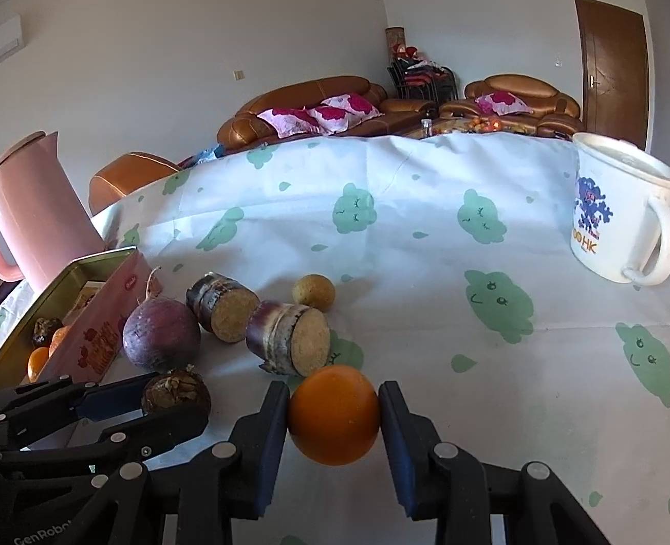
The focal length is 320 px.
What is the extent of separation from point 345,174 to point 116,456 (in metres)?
0.306

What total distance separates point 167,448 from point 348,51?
408.5cm

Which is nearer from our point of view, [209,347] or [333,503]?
[333,503]

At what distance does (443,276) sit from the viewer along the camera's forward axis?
210mm

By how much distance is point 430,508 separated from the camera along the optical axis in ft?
0.188

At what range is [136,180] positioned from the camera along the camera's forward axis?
1.115m

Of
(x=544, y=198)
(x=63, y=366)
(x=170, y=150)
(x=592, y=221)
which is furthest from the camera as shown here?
(x=170, y=150)

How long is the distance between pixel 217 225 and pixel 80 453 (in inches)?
11.58

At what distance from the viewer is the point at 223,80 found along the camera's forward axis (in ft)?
7.577

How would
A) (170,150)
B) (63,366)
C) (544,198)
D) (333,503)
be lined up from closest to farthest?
(333,503), (63,366), (544,198), (170,150)

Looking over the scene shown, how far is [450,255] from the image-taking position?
0.229 meters

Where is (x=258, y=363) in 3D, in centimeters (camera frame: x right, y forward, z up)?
(-4.5, 17.8, -5.4)

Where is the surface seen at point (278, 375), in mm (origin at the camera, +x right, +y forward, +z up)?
(-32, 168, -57)

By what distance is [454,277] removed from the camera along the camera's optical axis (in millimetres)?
207

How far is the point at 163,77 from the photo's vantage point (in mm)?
1924

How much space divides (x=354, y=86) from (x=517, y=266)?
346.7 cm

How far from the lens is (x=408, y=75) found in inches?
128.82

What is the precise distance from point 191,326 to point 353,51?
4.075 meters

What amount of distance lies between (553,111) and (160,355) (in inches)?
143.93

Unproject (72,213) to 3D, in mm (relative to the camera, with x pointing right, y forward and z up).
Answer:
(-352, 311, 93)

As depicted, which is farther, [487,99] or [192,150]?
[487,99]

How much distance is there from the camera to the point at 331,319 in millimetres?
197
